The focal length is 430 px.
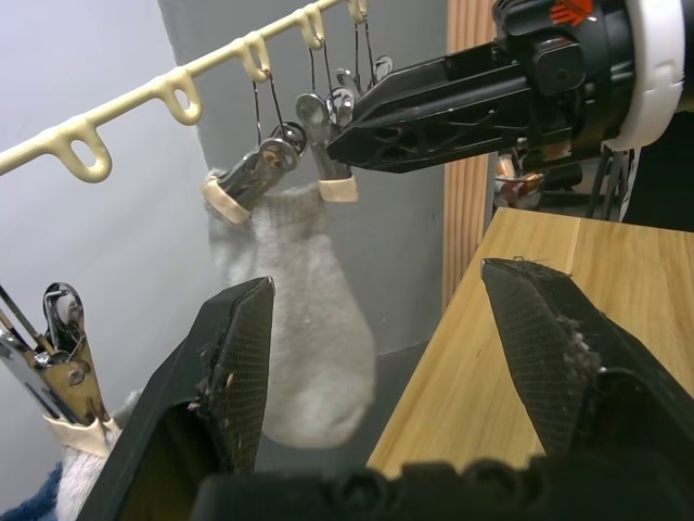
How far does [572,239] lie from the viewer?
478 mm

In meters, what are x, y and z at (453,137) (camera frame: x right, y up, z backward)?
(0.036, 0.040, -0.143)

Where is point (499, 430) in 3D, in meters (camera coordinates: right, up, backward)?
(0.104, -0.118, -0.287)

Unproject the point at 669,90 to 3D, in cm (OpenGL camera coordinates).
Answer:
(9.5, 4.9, -12.4)

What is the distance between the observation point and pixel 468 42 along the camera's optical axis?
0.40 meters

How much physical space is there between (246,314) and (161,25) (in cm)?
93.7

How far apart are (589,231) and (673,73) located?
40.9cm

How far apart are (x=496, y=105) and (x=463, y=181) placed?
340 millimetres

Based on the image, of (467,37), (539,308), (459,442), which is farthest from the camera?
(467,37)

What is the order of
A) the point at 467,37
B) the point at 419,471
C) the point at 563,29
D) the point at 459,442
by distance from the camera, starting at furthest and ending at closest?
the point at 467,37
the point at 459,442
the point at 563,29
the point at 419,471

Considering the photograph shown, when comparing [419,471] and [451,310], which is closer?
[419,471]

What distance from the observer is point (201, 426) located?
2.48 inches

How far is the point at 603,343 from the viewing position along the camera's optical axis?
6.6 centimetres

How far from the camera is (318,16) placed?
0.17 metres

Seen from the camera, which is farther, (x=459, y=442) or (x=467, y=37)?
(x=467, y=37)

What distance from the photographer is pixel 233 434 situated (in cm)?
7.0

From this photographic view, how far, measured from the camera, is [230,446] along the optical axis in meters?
0.07

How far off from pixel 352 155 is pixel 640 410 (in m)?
0.12

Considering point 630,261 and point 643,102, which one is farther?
point 630,261

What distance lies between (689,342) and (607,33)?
320 millimetres

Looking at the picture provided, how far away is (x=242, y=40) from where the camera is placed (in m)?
0.15

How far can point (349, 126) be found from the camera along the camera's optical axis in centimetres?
15.1
